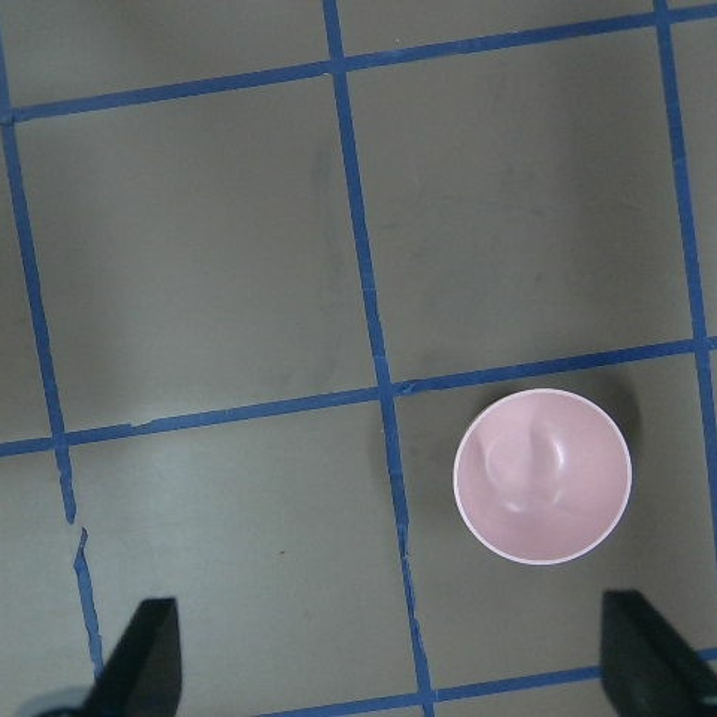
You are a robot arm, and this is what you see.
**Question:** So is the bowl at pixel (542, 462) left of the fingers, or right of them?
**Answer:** right

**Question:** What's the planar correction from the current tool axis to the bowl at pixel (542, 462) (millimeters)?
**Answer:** right: 139, then down: 54

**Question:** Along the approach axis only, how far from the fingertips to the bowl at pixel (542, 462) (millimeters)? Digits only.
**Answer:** 351

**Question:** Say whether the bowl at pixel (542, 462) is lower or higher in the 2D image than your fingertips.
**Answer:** higher

